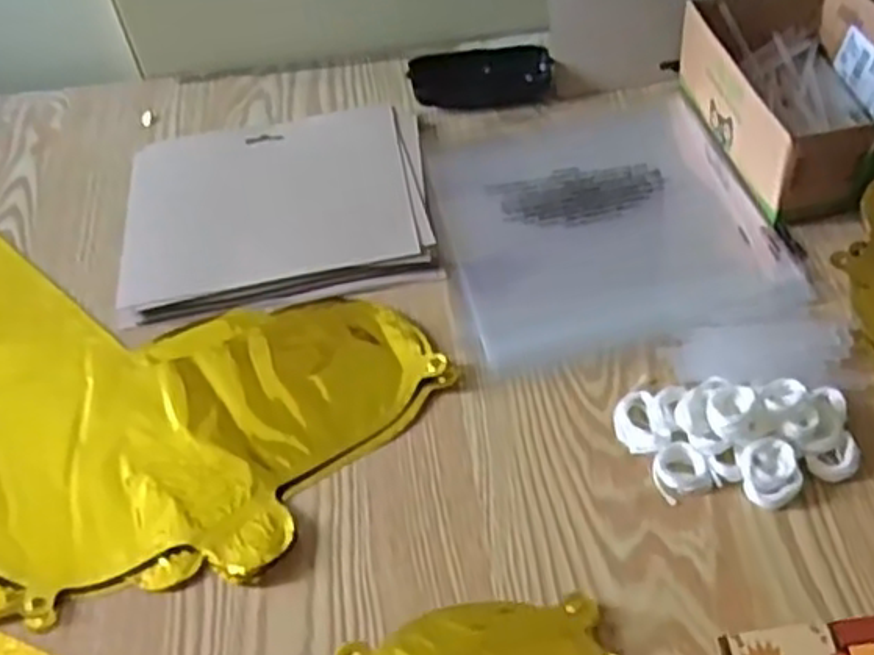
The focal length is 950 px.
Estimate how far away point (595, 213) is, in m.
0.639
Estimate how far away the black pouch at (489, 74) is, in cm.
73.8
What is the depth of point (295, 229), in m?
0.639
